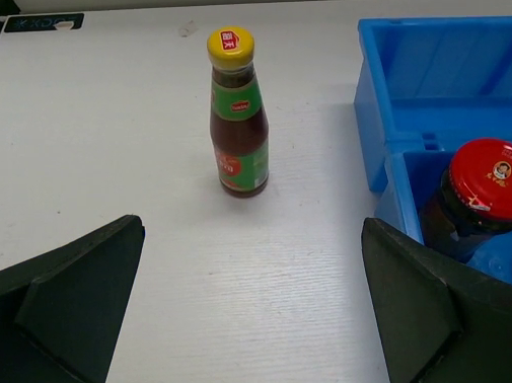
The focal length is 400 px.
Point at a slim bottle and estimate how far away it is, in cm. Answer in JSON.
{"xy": [238, 121], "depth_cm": 31.8}
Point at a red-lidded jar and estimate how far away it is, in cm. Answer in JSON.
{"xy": [493, 186], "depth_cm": 27.1}
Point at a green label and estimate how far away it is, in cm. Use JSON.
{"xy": [243, 172], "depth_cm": 38.1}
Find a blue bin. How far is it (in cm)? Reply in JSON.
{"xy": [444, 81], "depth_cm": 46.2}
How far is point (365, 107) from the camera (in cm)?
42.7
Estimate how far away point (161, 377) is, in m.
0.340
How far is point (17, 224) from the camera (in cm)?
41.3
